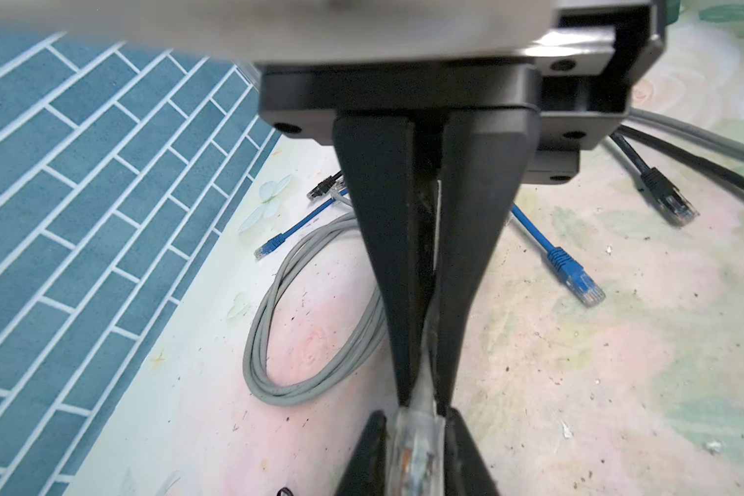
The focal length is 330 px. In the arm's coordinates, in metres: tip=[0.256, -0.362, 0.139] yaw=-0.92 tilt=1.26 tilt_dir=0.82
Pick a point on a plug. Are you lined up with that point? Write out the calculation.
Plug: at (414, 452)
Spot straight below the gripper: (408, 420)
Offset right in the picture ≈ 0.008 m
Offset up in the picture ≈ -0.010 m
Picture right, in the arm's axes = (cos(yaw), sin(yaw)) = (cos(-0.92), sin(-0.92)) = (0.606, -0.796)
Picture up, in the arm's axes = (-sin(yaw), cos(yaw)) = (0.796, 0.606)
Move = offset right × picture right + offset up × picture up = 0.008 × (0.606, -0.796) + (-0.010) × (0.796, 0.606) = (-0.003, -0.012) m
New position = tip + move = (0.256, -0.362) + (-0.003, -0.012) = (0.253, -0.374) m
Distance to move = √((-0.003)² + (-0.012)²) = 0.012 m
Lined up (within 0.02 m)? 0.012 < 0.02, so yes
